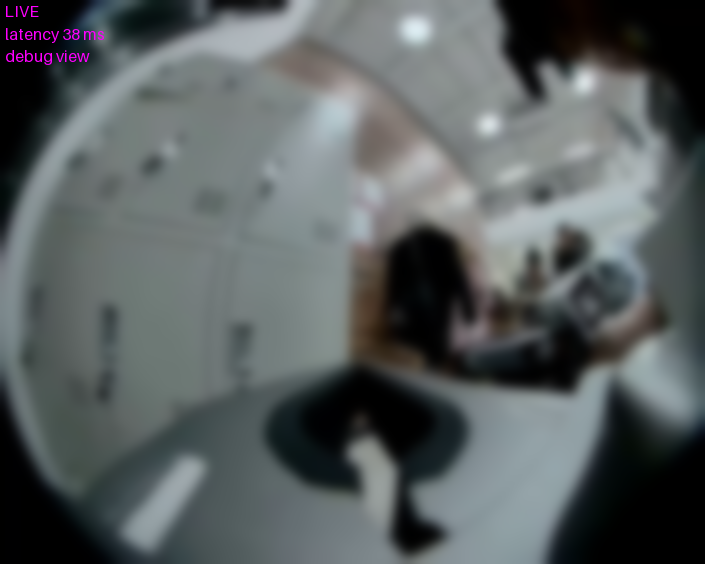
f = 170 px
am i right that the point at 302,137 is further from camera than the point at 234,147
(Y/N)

Y.

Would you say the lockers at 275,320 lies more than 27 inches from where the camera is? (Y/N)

N.

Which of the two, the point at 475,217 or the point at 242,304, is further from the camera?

The point at 475,217.

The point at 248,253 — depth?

12.5 inches.

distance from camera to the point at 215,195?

11.2 inches.

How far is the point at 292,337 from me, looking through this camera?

13.6 inches.

